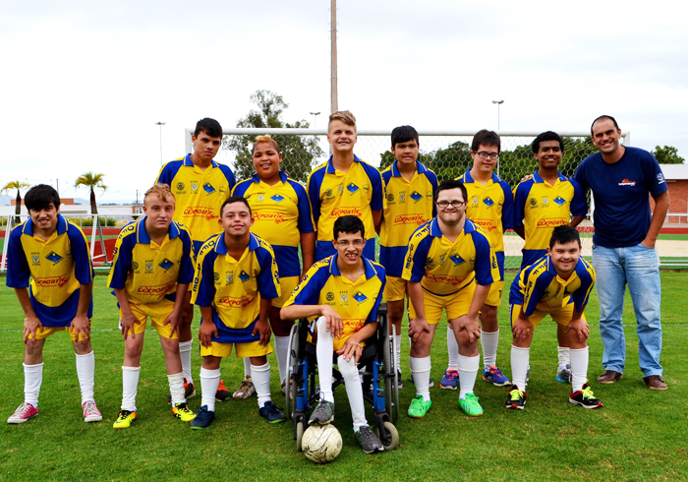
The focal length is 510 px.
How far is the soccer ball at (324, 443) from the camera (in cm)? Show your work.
Endpoints: (301, 443), (342, 443)
Real span ≈ 21.4 cm
Span in the image = 342 - 301 = 41 px
Distance from the camera = focal length · real span / span in the image = 510 · 21.4 / 41 = 266.2 cm
